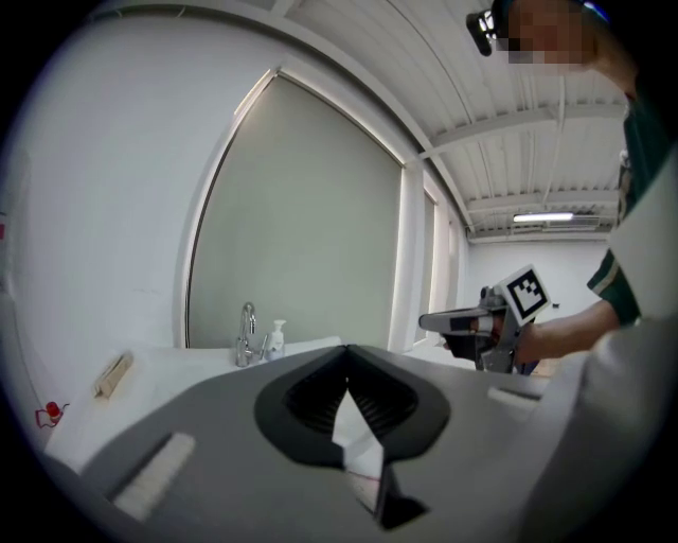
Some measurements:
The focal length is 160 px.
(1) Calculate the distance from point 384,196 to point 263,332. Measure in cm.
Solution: Somewhere around 139.5 centimeters.
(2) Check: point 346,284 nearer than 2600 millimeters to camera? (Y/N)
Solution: Y
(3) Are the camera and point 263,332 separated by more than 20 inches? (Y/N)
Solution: Y
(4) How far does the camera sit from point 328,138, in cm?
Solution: That's 94.5 centimeters.
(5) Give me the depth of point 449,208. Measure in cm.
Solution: Its depth is about 219.4 centimeters.
